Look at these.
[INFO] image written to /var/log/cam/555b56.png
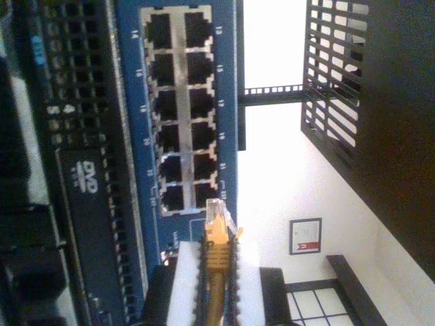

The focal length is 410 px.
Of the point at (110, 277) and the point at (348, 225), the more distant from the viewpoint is the point at (348, 225).
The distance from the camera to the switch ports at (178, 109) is 17 cm.
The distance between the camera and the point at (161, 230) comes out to 19 cm.
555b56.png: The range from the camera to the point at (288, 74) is 265 cm.
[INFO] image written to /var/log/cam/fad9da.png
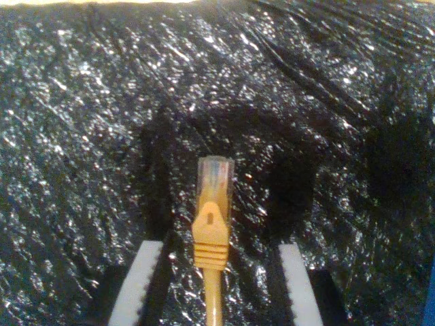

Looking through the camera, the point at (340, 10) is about 13 cm away.
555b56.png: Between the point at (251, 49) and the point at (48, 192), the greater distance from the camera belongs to the point at (251, 49).
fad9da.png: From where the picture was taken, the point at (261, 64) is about 14 cm away.
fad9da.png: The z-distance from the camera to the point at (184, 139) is 14 cm.
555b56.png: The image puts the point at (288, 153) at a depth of 304 cm.
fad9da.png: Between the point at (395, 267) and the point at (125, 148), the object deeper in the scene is the point at (395, 267).
